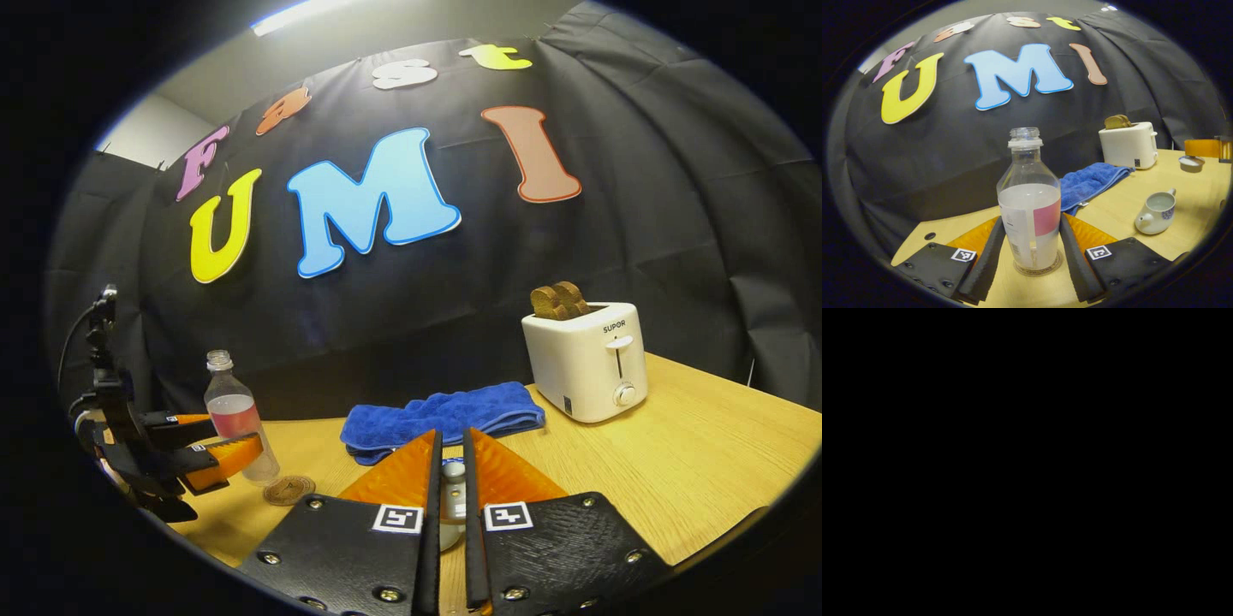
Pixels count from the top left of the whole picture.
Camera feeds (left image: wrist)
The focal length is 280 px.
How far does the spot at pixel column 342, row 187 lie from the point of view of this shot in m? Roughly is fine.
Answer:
0.53 meters
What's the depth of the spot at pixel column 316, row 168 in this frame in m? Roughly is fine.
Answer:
0.55 meters
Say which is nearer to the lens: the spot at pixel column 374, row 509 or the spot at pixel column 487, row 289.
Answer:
The spot at pixel column 374, row 509
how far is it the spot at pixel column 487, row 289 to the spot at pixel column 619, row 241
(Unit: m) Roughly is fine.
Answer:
0.33 meters
